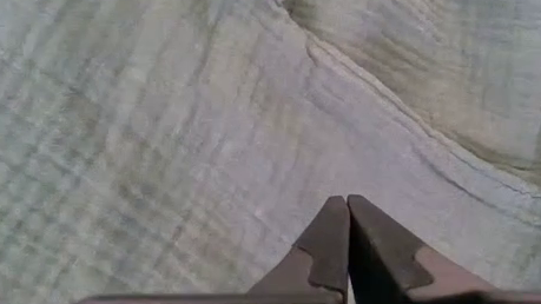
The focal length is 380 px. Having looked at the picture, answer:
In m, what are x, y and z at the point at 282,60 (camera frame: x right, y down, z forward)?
(0.005, -0.036, 0.152)

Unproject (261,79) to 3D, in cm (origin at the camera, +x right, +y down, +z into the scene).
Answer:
(-0.3, -2.8, 15.2)

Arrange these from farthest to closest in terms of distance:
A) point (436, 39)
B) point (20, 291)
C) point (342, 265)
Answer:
point (436, 39) → point (20, 291) → point (342, 265)

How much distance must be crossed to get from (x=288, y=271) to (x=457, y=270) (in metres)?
0.03

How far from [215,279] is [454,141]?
0.12 metres

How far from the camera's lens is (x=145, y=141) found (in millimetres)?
146

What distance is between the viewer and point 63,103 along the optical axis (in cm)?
14.0

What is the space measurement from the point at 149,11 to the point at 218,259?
0.10 m

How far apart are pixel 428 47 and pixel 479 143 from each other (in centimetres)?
5.1

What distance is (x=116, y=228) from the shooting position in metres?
0.14

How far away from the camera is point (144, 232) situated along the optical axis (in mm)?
148

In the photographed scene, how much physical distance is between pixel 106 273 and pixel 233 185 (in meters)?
0.06

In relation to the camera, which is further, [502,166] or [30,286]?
[502,166]

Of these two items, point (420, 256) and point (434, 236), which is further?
point (434, 236)

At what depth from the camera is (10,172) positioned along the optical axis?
0.14 m

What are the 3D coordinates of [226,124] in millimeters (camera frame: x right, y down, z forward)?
(-17, -11, 151)

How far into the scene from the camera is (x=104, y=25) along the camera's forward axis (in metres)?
0.14

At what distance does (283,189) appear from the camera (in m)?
0.16

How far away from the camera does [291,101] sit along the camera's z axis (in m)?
0.15

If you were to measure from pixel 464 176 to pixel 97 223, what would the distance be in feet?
0.50

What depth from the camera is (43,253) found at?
13.9cm

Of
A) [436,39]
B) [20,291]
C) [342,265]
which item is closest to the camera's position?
[342,265]

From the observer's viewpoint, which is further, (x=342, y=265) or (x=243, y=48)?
(x=243, y=48)
